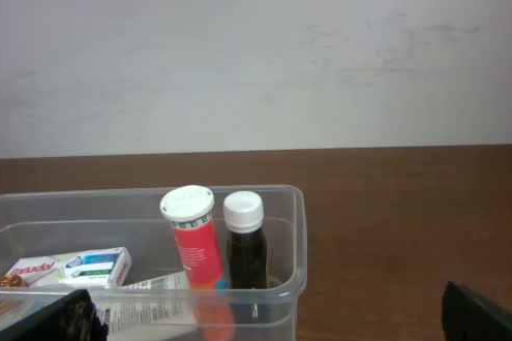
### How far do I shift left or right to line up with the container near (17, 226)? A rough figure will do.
26 cm to the left or so.

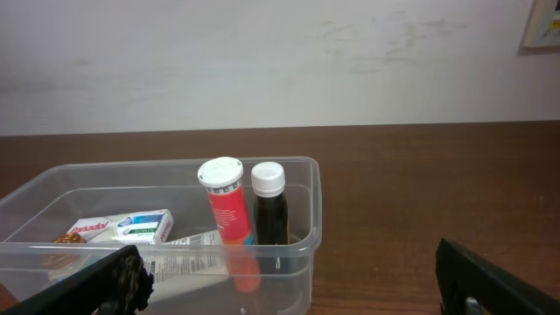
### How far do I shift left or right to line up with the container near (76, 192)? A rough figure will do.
26 cm to the left or so.

